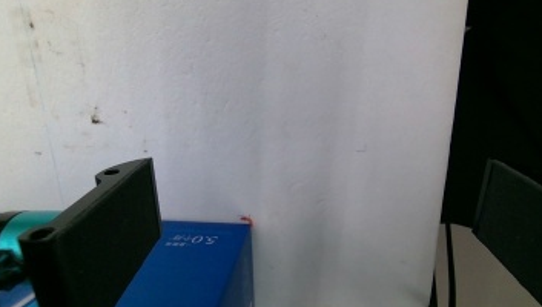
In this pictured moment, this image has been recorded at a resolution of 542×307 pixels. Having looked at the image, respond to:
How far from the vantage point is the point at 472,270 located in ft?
1.068

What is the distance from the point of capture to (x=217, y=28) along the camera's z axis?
0.226m

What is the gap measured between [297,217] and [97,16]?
200 millimetres

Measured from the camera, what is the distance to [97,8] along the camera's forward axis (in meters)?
0.233

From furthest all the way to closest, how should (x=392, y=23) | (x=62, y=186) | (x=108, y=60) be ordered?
(x=62, y=186)
(x=108, y=60)
(x=392, y=23)

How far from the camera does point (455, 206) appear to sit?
0.332m

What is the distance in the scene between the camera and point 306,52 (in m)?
0.223

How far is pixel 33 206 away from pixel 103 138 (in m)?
0.090

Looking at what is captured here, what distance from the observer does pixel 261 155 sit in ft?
0.797

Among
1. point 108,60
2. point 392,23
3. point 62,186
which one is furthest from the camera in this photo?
point 62,186

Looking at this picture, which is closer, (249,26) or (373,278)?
(249,26)

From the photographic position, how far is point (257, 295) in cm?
27.1

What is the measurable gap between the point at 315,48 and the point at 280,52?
0.024 metres

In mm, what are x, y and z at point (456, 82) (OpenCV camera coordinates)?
(124, -48, 216)

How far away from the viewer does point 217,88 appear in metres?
0.236

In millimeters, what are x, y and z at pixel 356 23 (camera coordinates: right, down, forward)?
(56, -84, 215)

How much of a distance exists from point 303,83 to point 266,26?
4.4cm

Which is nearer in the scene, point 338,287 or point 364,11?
point 364,11

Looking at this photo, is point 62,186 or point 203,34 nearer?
point 203,34

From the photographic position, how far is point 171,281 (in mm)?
189

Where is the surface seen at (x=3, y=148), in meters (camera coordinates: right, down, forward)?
(-0.208, -0.004, 0.267)

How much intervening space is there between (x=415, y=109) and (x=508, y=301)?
259 mm

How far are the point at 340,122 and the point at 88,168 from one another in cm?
19.5
